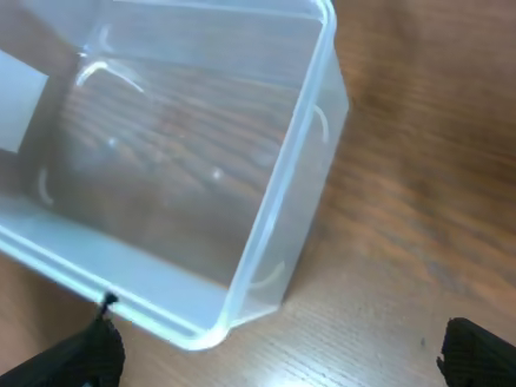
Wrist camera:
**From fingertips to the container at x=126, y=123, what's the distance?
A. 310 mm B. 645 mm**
A

